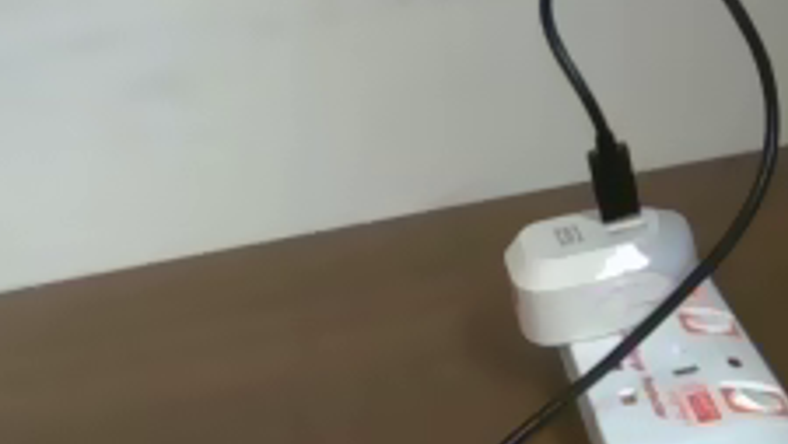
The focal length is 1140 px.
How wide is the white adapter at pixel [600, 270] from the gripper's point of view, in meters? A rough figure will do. The real-world width of the white adapter at pixel [600, 270] is close to 0.05 meters.
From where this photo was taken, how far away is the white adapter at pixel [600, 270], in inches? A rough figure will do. The white adapter at pixel [600, 270] sits 16 inches from the camera.
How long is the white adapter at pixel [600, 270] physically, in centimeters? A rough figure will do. The maximum extent of the white adapter at pixel [600, 270] is roughly 7 centimeters.
